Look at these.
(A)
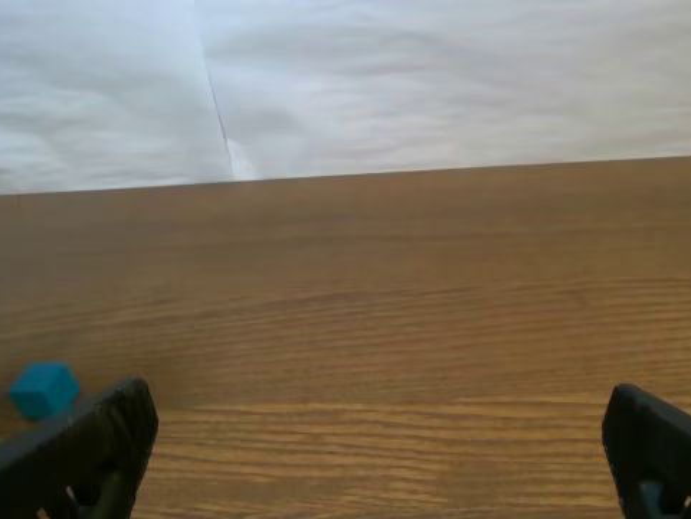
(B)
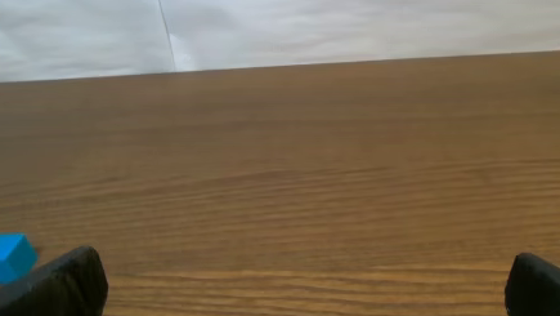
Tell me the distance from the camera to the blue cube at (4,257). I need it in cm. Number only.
32.4
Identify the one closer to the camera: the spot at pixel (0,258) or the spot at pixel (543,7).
spot at pixel (0,258)
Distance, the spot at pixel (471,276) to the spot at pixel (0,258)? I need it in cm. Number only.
34.3
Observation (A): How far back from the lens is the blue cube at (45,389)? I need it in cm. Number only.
32.3
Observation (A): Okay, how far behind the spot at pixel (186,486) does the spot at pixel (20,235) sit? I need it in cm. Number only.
30.8
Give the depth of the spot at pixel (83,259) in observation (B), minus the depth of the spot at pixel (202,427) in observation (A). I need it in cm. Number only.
-21.8
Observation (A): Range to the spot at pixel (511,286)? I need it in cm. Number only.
39.5
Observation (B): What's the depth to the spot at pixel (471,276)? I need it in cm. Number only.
29.0
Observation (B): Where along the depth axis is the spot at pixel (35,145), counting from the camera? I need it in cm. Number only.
51.1
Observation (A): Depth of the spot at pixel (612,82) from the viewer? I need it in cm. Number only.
53.3
